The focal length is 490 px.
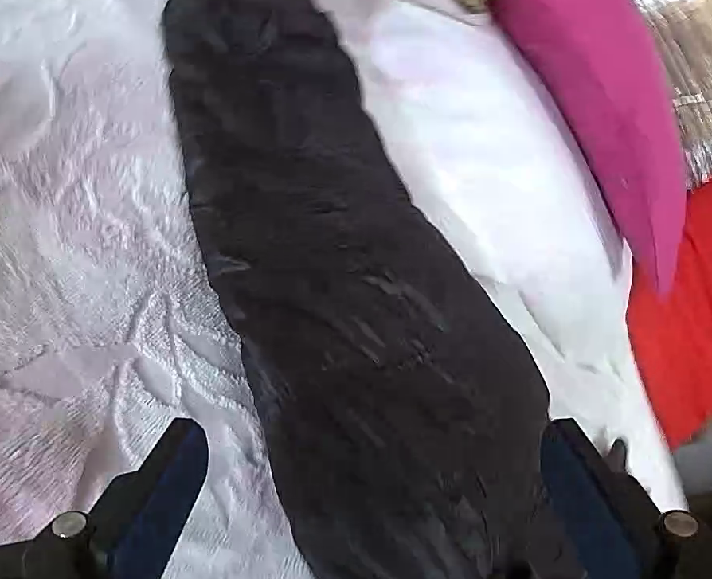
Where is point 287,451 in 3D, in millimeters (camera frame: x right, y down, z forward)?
(-28, 65, 187)

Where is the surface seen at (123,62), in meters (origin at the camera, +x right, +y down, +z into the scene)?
(-0.127, -0.123, 0.224)

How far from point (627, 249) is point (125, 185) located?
21.49 inches

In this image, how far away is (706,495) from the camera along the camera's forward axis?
1.02m

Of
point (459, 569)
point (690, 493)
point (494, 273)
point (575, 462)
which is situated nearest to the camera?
point (575, 462)

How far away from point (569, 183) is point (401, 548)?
0.41m

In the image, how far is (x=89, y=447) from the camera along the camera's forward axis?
0.15 metres

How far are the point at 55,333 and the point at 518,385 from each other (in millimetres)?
237

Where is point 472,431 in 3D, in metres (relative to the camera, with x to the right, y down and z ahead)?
(0.057, 0.070, 0.229)

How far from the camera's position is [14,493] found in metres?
0.12

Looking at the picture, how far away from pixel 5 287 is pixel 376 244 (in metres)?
0.18

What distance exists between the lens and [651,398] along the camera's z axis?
71.3 centimetres

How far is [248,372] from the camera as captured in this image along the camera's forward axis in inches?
7.90

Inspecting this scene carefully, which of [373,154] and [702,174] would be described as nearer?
[373,154]

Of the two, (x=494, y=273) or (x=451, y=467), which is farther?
(x=494, y=273)

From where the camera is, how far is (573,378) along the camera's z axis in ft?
1.54

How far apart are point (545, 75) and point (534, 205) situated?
0.14 meters

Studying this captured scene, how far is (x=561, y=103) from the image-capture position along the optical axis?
442mm

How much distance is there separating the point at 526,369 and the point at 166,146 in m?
0.24

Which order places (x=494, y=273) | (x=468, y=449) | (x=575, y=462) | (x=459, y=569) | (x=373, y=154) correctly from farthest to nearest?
1. (x=494, y=273)
2. (x=373, y=154)
3. (x=468, y=449)
4. (x=459, y=569)
5. (x=575, y=462)

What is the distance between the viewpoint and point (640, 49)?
417 mm

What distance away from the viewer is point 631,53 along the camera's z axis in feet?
1.33

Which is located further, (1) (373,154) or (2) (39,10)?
(1) (373,154)
